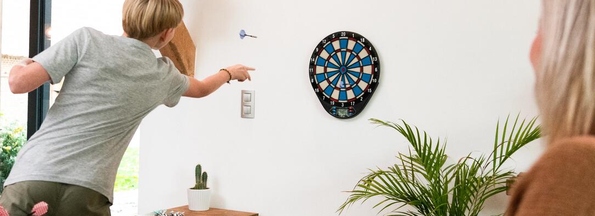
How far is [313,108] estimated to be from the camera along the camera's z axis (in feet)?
11.1

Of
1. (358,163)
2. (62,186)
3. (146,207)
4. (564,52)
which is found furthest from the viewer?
(146,207)

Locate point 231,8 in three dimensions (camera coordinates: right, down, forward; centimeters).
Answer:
(-35, -52, 361)

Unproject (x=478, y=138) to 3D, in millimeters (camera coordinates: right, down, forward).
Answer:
(786, 134, 3004)

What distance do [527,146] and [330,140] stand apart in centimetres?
91

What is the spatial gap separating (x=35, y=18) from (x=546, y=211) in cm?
444

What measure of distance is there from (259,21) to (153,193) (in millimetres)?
1146

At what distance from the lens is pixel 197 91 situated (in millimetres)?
2773

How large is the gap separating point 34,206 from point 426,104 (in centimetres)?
187

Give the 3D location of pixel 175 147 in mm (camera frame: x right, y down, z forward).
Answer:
(-666, 219, 3754)

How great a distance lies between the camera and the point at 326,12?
3.35 m

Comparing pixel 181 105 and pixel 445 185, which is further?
pixel 181 105

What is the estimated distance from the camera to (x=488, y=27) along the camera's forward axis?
2.98 m

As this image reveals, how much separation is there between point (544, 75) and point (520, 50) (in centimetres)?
223

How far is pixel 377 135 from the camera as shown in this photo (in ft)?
10.6

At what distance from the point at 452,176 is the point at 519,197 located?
2139 mm

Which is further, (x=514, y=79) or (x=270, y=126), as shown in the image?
(x=270, y=126)

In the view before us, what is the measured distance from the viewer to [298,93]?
3.41m

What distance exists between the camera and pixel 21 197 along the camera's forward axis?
2090 mm

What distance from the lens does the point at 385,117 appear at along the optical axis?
321cm

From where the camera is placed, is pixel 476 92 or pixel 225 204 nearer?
pixel 476 92

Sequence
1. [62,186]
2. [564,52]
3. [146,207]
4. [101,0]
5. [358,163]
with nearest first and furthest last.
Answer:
[564,52] → [62,186] → [358,163] → [146,207] → [101,0]

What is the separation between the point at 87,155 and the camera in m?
2.19
